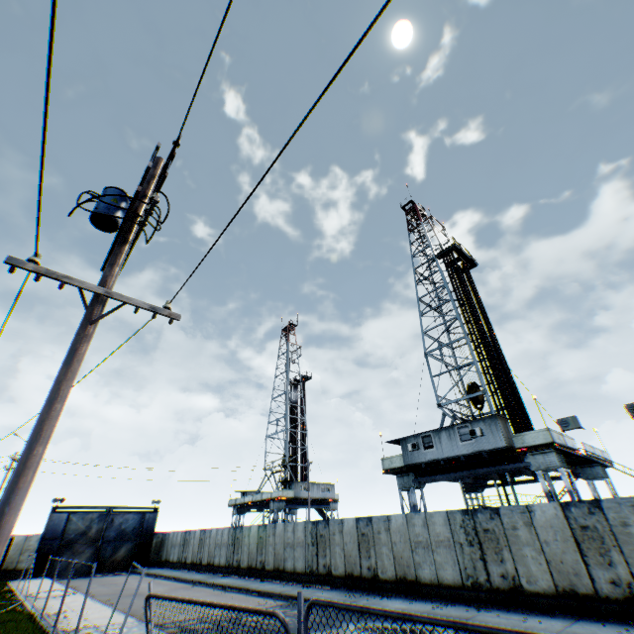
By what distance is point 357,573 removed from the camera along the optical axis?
707 inches

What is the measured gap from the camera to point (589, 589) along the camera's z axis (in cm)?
1110

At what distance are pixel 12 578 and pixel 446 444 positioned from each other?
42.2 meters

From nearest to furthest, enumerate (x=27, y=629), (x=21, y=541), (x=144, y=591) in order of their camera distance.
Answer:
1. (x=27, y=629)
2. (x=144, y=591)
3. (x=21, y=541)

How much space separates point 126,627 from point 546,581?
16159mm

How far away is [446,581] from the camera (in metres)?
14.5

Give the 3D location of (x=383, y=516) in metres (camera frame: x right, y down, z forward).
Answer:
(3.77, 11.27, 17.89)

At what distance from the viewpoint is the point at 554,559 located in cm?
1205

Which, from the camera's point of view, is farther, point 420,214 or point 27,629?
point 420,214

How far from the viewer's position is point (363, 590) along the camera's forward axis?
17062 mm

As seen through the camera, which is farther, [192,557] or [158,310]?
[192,557]

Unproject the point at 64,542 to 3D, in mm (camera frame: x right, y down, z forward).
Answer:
(-26817, 23972, 33719)

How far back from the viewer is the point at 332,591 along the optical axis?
17.4 meters

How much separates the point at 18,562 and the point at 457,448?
42.6 meters

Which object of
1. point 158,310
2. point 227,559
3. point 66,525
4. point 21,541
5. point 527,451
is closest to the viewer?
point 158,310

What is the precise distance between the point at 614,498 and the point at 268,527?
22.2m

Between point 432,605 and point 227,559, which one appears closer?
point 432,605

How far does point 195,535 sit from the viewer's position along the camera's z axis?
3309 cm

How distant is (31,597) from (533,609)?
27.9 meters

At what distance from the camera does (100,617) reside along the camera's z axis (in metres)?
14.0

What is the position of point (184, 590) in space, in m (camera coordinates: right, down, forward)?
(-8.83, 18.29, 21.17)

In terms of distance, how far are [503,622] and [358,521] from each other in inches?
367

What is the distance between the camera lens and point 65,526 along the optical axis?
112ft
